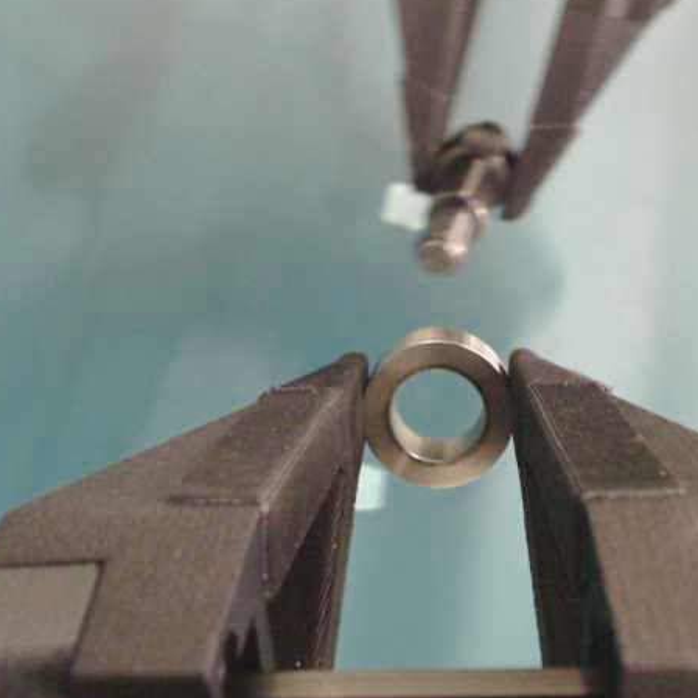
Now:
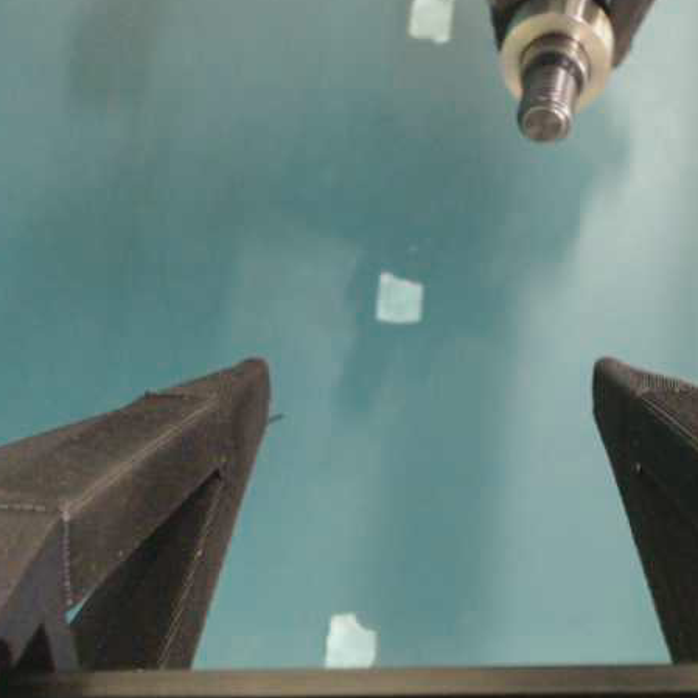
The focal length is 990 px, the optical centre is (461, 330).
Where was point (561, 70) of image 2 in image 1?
moved
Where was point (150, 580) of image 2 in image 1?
on the gripper
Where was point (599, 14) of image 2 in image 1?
moved
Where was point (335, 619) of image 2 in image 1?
out of view
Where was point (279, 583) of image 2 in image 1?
out of view
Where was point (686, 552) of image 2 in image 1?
on the gripper
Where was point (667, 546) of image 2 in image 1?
on the gripper
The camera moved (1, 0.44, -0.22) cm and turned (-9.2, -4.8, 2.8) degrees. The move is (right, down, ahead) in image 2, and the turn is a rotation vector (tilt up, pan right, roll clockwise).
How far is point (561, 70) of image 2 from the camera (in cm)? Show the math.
Match in image 1: it moved, so can't triangulate
Depth by eye ≈ 21.1 cm
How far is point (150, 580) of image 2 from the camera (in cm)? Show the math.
Match in image 1: it moves with the camera, so can't triangulate
Depth by eye ≈ 12.3 cm
